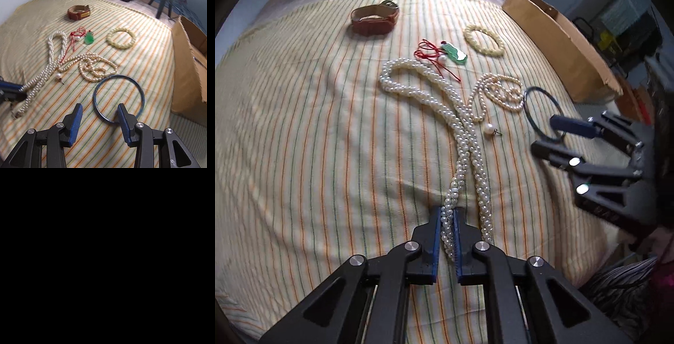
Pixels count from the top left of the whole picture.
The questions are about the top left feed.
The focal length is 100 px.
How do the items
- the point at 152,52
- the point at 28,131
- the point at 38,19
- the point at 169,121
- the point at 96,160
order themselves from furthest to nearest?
the point at 38,19 > the point at 152,52 > the point at 169,121 > the point at 96,160 > the point at 28,131

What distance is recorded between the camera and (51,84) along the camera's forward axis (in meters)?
0.135

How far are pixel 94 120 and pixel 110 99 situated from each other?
0.035m

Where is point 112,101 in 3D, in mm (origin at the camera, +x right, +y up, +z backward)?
(12, -23, -132)

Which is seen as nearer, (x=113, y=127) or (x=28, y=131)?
(x=28, y=131)

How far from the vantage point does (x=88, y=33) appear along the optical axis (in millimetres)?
177

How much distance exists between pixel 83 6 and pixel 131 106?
263 mm

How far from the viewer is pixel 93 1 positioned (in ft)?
0.817

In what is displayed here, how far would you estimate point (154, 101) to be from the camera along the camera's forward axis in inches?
5.31

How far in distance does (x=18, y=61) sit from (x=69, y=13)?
0.525 ft

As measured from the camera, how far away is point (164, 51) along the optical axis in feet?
0.582

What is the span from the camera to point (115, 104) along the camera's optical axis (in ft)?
0.428

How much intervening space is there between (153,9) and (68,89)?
0.420 m

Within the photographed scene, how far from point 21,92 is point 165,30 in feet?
1.170

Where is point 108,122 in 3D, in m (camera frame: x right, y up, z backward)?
(0.007, -0.049, -0.121)

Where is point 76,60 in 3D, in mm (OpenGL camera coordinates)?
(-43, 37, -151)

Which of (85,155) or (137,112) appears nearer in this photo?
(85,155)

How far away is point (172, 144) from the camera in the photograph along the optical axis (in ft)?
0.172

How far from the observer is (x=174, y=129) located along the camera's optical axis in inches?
4.66

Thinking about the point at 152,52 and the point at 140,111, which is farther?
the point at 152,52

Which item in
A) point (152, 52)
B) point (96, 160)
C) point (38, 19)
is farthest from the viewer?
point (38, 19)

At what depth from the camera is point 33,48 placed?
0.520 ft

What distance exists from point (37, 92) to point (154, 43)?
236mm
